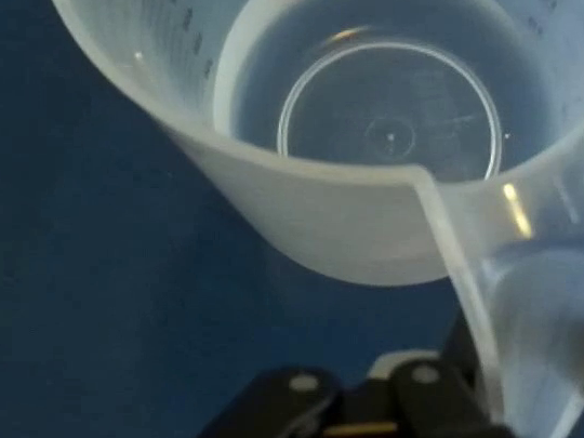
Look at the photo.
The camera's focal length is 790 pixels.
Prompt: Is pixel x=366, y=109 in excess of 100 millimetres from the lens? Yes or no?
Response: Yes

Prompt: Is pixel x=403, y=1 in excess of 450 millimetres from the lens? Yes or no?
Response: No

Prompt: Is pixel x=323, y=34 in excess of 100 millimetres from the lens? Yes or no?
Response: Yes

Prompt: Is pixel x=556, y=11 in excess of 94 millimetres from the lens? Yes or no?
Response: Yes

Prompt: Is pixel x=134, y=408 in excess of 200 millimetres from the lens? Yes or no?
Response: Yes

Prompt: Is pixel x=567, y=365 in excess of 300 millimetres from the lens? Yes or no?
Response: No

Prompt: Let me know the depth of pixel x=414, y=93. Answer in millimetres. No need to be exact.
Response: Roughly 253 millimetres

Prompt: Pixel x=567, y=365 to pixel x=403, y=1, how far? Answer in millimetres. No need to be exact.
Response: Roughly 145 millimetres

